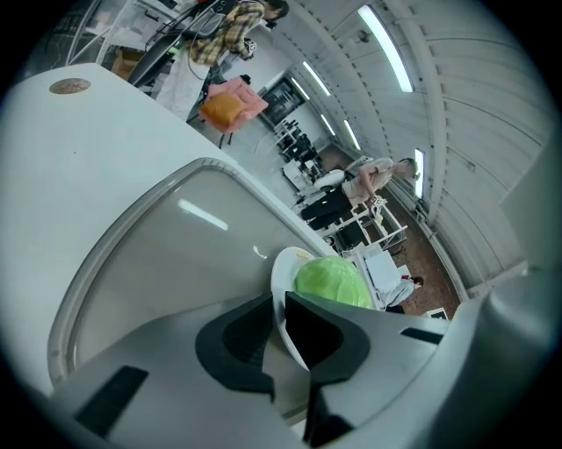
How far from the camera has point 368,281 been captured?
100.9cm

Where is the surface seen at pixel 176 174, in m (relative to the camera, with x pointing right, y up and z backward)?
(-0.094, 0.047, -0.098)

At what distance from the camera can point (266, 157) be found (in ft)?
9.98

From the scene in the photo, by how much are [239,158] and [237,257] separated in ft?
7.32

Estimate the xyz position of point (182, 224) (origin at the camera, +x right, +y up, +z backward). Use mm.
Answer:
(-74, 2, -88)

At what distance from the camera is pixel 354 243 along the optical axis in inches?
120.23

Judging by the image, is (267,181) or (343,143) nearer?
(267,181)

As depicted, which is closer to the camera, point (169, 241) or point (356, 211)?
point (169, 241)

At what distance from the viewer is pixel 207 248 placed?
97 mm

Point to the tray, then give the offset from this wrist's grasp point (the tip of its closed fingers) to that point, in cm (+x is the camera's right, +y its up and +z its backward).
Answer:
(166, 255), offset (-8.1, 3.5, 4.1)

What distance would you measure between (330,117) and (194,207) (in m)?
6.73

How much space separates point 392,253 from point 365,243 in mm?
756

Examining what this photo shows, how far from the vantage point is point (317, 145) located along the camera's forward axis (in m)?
5.39

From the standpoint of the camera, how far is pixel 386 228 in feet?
10.48

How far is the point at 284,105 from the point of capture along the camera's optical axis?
4.51 meters

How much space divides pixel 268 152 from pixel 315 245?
3795mm

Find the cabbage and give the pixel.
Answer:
[332,281]

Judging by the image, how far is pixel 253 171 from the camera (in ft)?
6.94
